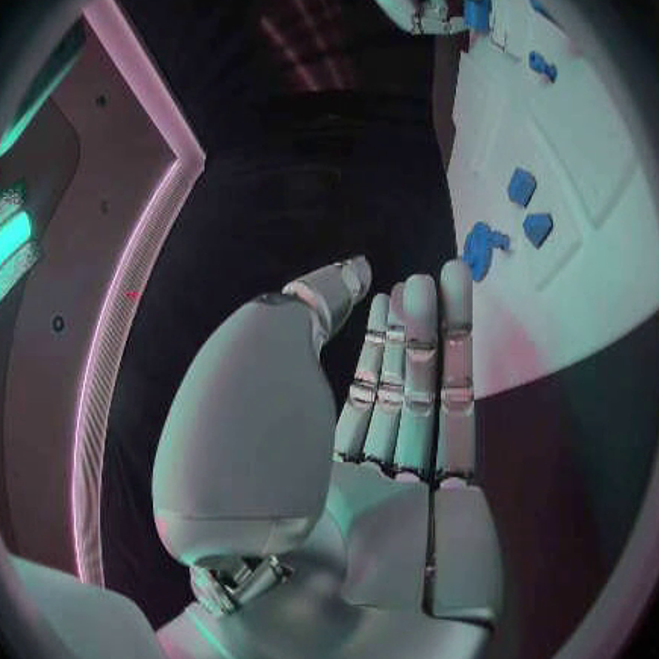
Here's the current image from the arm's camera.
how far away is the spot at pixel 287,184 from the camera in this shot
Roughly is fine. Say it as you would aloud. one thousand one hundred fifty-eight millimetres
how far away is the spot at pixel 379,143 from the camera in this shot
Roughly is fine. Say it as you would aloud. one thousand ninety-five millimetres
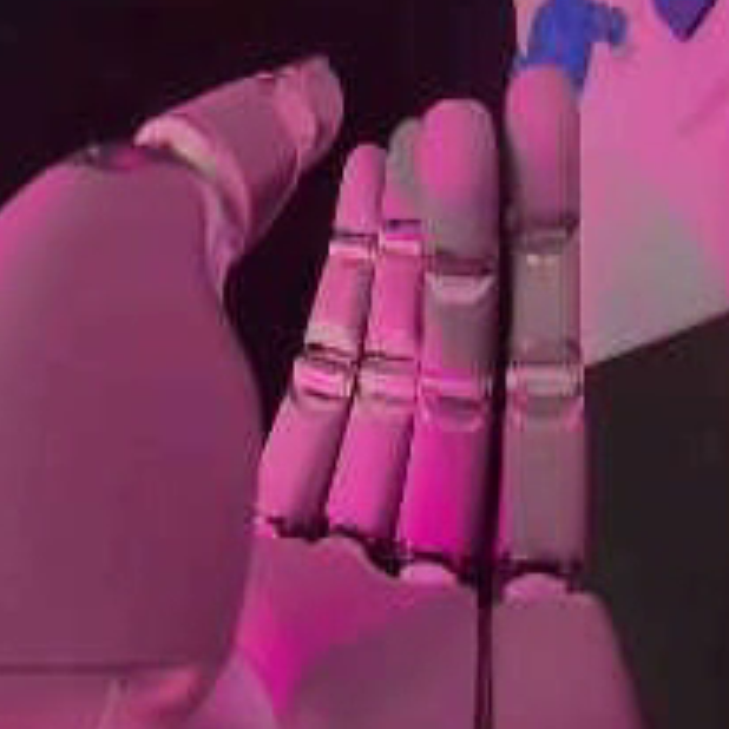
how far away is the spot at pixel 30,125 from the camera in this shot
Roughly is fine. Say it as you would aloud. seven hundred eighty millimetres
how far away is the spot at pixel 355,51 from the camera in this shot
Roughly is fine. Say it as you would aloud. eight hundred forty-nine millimetres
